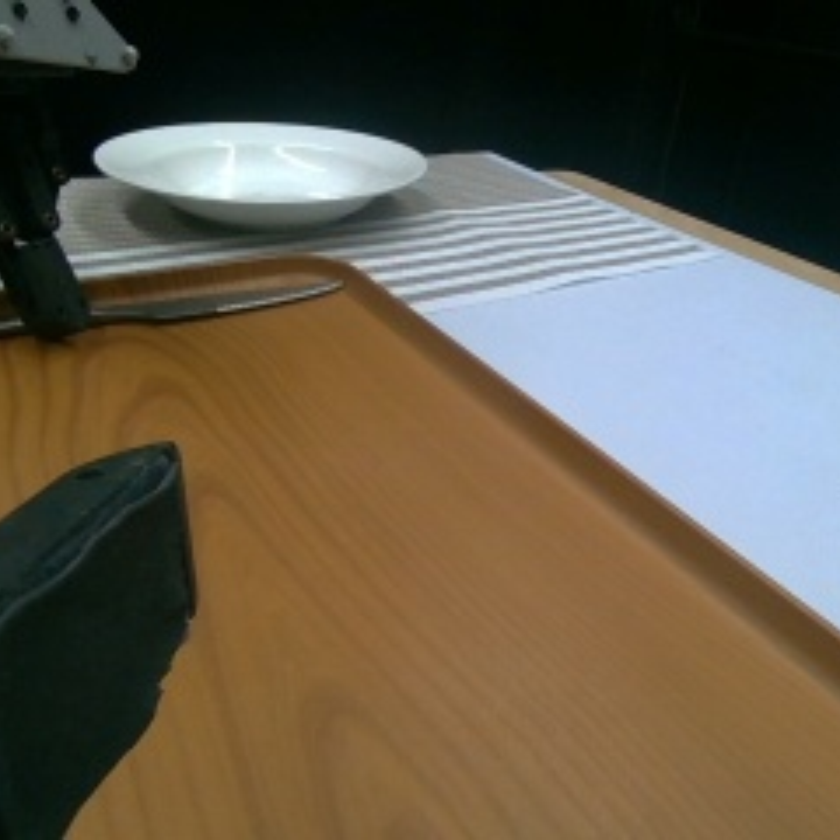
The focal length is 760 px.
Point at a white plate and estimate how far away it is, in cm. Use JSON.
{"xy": [260, 166], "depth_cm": 55.6}
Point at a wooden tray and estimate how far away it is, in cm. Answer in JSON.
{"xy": [722, 586], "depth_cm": 22.8}
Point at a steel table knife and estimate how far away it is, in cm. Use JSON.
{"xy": [180, 306], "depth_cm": 36.8}
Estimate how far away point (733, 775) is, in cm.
17.8
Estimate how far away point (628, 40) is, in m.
1.141
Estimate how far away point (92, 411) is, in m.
0.286
